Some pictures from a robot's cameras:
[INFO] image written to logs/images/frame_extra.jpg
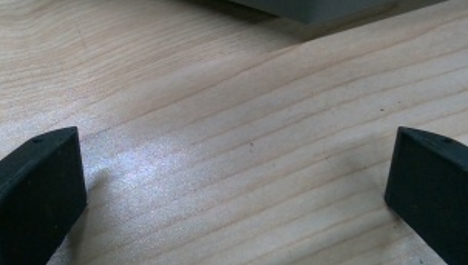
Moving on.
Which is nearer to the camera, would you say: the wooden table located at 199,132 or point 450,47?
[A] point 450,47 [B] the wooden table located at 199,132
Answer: B
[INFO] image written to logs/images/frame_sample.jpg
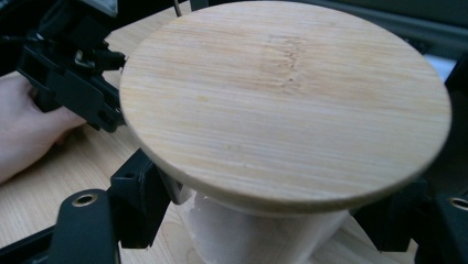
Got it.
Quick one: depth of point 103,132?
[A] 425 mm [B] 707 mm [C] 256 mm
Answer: C
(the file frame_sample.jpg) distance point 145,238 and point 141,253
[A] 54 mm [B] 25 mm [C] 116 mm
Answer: C
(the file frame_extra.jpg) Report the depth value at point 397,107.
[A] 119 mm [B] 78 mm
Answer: A
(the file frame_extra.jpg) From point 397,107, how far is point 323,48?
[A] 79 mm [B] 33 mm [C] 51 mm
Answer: B
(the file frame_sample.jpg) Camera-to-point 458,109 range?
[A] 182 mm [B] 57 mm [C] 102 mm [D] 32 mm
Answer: C
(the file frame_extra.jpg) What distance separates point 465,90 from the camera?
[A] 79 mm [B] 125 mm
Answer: B
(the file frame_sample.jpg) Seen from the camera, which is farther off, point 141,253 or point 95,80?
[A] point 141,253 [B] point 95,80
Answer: B
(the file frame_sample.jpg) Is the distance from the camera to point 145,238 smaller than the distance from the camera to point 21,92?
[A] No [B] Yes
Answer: B
